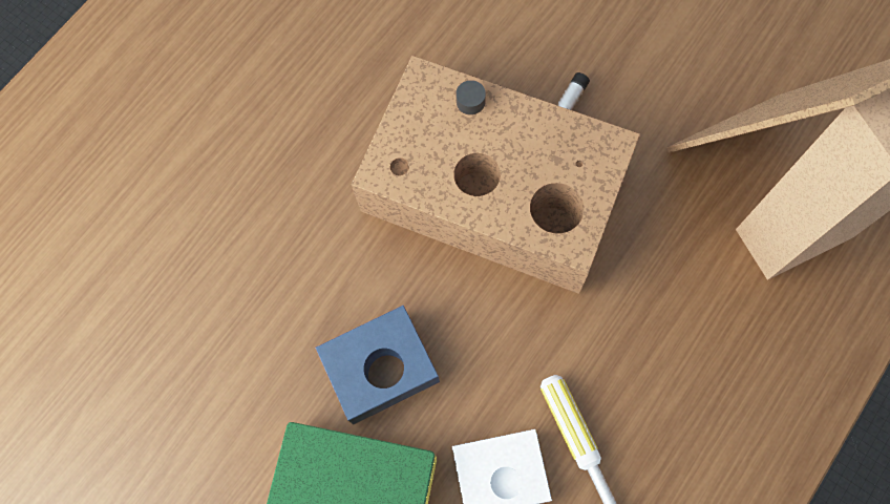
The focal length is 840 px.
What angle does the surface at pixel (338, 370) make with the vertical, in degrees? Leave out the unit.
90
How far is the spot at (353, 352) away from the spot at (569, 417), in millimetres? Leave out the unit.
170
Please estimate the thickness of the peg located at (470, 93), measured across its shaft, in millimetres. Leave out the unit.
23
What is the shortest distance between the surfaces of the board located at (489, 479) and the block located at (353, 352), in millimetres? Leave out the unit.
50
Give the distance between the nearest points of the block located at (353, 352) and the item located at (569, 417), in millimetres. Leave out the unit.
78
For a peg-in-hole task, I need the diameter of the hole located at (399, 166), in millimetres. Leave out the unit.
15
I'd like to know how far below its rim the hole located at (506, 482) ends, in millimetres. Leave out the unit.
9
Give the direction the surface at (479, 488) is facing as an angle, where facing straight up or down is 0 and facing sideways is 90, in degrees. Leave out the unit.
0
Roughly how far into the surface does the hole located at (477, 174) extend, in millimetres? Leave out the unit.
39
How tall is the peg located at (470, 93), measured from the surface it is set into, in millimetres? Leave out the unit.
14
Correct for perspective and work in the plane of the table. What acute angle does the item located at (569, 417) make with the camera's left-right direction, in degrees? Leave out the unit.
66
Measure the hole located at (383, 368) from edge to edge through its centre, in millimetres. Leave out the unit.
31
